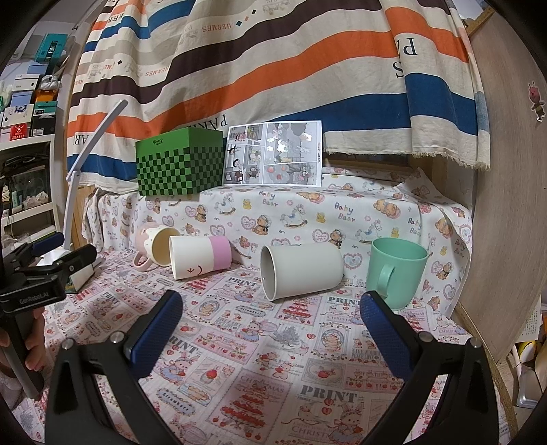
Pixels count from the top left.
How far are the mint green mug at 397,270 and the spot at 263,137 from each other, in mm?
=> approx. 390 mm
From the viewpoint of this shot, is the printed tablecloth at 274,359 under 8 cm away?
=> nope
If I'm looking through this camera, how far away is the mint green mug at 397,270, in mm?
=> approx. 237 mm
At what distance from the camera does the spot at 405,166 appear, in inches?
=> approx. 15.2 in
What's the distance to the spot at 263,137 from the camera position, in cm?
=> approx. 45.3 cm
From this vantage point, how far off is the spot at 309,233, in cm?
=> approx. 36.0 cm
